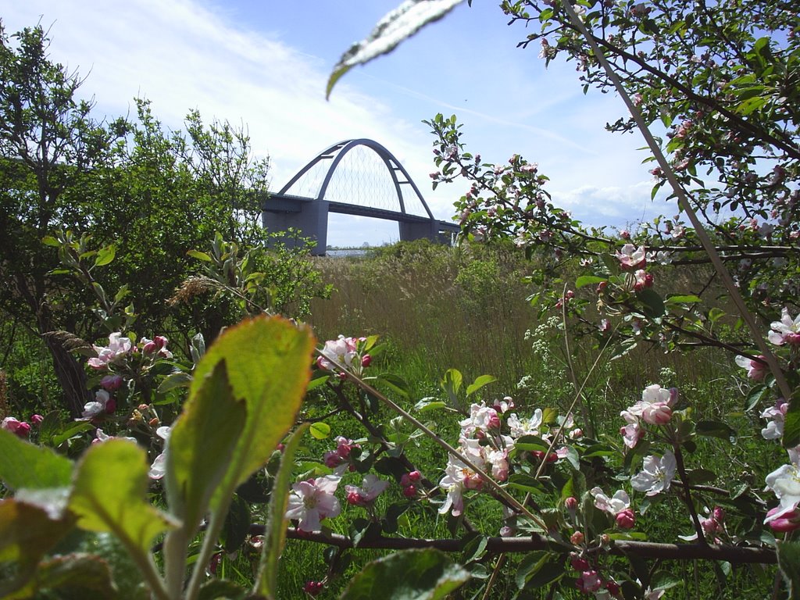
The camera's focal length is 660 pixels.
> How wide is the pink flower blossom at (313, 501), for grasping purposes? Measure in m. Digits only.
0.040
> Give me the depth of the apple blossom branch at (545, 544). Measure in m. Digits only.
0.530
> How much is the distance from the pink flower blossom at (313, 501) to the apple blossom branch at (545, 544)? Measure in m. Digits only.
0.190
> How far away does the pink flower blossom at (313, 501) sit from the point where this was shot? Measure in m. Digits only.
0.544
